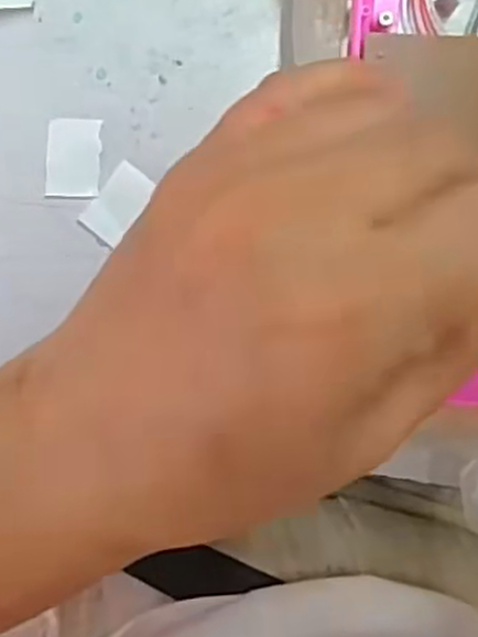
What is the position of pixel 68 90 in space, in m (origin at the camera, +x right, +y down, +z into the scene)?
(-0.065, -0.088, 0.290)

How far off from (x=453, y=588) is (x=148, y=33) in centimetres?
25.6

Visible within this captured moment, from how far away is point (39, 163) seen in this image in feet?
0.957

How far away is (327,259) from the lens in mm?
144

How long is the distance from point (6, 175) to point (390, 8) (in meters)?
0.153

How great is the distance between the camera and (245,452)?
0.155 meters

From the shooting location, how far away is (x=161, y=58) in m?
0.290

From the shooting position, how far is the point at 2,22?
28.4cm

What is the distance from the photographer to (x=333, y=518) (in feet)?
1.174

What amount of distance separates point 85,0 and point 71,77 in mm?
30

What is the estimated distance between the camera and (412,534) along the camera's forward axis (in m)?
0.359

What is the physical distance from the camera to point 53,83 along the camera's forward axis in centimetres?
29.0

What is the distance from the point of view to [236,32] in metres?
0.290

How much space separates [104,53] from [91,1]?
0.020 m

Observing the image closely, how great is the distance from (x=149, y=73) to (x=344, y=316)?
0.613 feet

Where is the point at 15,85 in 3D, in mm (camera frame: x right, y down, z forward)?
(-85, -89, 288)

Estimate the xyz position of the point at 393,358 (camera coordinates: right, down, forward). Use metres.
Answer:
(0.028, 0.007, 0.145)

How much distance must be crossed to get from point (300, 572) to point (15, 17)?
248 mm
